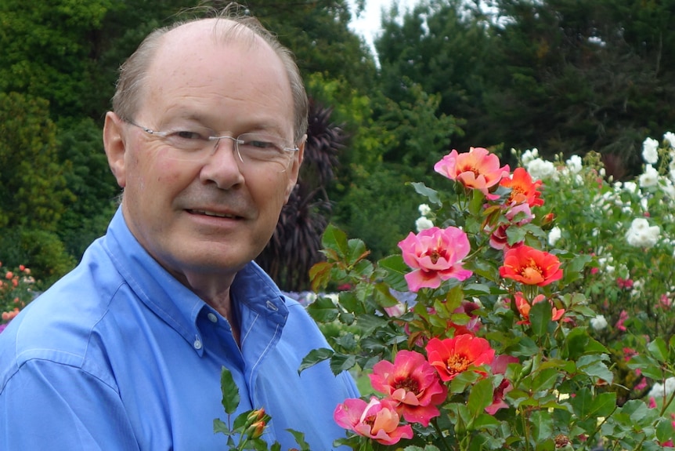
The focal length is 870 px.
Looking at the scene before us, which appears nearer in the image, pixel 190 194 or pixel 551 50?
pixel 190 194

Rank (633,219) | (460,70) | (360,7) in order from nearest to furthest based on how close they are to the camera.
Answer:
(633,219), (360,7), (460,70)

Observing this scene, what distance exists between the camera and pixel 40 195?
14562 millimetres

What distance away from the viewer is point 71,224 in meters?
17.6

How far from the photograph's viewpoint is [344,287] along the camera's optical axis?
35.3 feet

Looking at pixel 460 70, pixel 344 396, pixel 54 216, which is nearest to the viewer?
pixel 344 396

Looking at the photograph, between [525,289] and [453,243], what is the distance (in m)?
0.15

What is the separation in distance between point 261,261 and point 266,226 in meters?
9.84

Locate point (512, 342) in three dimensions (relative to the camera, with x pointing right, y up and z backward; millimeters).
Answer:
(262, -175, -1310)

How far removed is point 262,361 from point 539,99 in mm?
28241

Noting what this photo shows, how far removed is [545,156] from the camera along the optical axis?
2716 centimetres

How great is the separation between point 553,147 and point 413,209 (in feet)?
26.4

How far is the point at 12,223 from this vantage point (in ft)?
49.8

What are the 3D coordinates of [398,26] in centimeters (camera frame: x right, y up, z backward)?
(228, 746, -3281)

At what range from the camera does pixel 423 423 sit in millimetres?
1230

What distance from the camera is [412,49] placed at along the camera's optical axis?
3130 cm

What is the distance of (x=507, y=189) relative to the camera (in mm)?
1488

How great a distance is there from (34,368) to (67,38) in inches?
845

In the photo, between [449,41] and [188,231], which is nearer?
[188,231]

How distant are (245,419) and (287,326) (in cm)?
64

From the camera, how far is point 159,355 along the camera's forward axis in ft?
4.55

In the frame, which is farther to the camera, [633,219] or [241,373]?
[633,219]

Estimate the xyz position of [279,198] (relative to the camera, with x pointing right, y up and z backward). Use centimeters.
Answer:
(-11, 5, -163)
